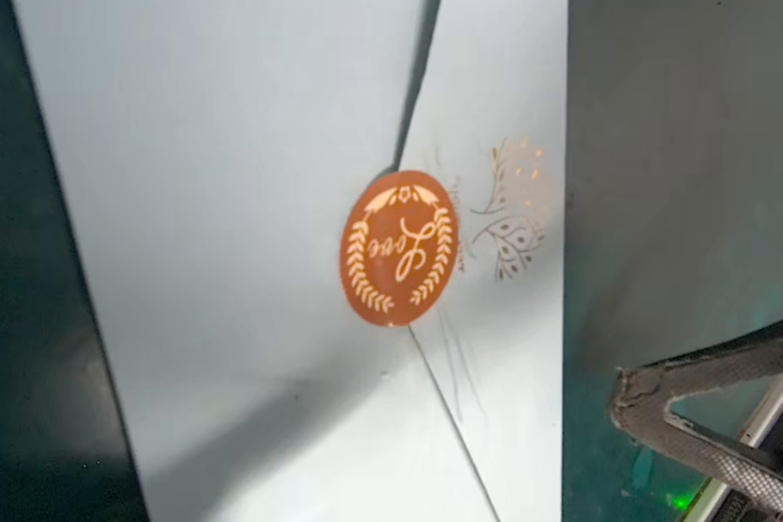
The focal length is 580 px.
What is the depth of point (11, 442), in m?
0.078
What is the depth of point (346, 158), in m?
0.103
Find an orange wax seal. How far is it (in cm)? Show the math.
Pixel: (397, 261)
Opposite edges: (393, 325), (403, 171)
Span in pixels = √((403 − 393)² + (325 − 171)²) = 154 px
Actual span ≈ 3.0 cm
Distance = focal length × actual span / span in pixels = 580 × 3.0 / 154 = 11.3 cm
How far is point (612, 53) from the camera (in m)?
0.149
